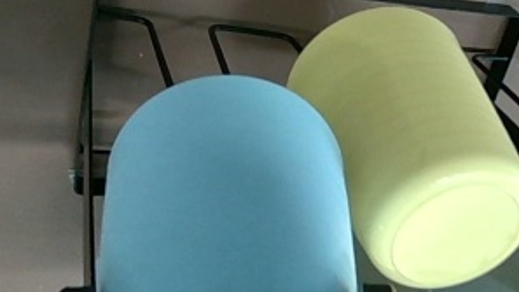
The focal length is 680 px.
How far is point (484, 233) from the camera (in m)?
0.217
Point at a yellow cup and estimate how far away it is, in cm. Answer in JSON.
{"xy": [442, 198], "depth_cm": 20.4}
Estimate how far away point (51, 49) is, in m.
0.327
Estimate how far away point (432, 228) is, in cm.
21.0
